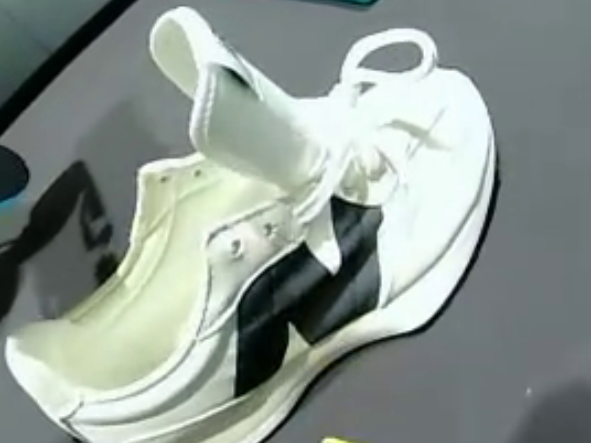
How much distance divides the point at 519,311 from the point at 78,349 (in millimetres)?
217

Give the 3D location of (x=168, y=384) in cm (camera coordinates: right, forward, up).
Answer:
(-5.0, 17.8, -6.7)

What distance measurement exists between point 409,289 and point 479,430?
2.99 inches

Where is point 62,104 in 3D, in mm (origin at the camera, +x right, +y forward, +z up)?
(-386, 719, 214)

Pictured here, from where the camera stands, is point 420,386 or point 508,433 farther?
point 420,386

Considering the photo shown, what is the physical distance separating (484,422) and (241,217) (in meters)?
0.146

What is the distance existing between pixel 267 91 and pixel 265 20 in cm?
39.8

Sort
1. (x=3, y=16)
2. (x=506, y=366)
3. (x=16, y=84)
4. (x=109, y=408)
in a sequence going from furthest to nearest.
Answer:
1. (x=16, y=84)
2. (x=3, y=16)
3. (x=506, y=366)
4. (x=109, y=408)

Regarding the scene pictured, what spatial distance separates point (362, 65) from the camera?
0.386 metres

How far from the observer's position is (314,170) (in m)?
0.190

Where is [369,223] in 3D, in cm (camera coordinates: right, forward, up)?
(3.4, 21.3, 0.0)

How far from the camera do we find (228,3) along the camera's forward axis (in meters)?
0.606

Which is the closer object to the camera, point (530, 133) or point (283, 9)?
point (530, 133)

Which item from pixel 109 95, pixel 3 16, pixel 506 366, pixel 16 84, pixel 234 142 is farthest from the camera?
pixel 16 84

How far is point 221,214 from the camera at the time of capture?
0.773 feet

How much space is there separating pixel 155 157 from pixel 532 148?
0.344m

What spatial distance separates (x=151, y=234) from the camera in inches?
8.73

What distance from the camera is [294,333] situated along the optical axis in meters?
0.207

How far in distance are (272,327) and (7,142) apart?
82.4 cm

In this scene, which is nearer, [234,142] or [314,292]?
[234,142]

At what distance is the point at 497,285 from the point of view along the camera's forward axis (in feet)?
0.756

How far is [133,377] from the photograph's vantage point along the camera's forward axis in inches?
7.49

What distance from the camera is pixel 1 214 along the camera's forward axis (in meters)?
0.585
